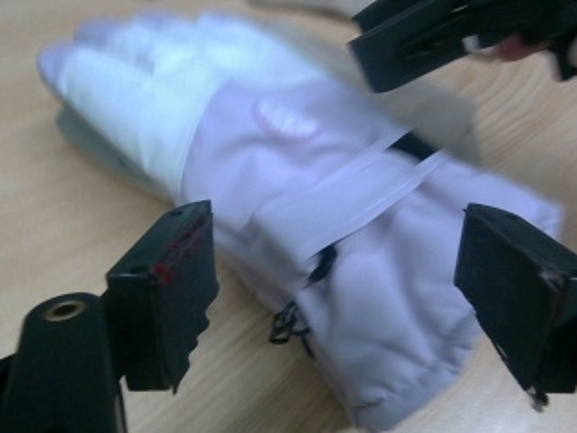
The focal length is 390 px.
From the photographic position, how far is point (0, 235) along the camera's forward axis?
0.204m

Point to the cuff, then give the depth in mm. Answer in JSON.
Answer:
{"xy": [388, 343], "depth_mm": 128}

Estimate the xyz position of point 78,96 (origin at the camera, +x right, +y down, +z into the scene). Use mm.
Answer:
(-99, -56, 186)

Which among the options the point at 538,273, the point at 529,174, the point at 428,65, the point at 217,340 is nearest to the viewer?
the point at 538,273

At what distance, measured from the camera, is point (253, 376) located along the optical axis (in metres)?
0.171

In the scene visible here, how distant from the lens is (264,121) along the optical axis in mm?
162

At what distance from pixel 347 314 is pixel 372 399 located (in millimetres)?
29

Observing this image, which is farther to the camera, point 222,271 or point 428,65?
point 222,271

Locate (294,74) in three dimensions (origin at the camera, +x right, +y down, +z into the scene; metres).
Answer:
(0.003, -0.074, 0.205)

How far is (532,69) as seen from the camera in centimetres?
34.8

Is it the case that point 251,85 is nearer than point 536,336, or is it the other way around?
point 536,336

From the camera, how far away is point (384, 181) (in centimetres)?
15.0

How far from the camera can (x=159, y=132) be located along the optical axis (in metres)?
0.167

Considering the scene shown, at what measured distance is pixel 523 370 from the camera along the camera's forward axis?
0.074m

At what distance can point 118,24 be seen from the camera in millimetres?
209

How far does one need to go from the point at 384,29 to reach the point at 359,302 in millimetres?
102

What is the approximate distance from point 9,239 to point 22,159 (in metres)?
0.058

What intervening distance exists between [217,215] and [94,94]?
3.40 inches
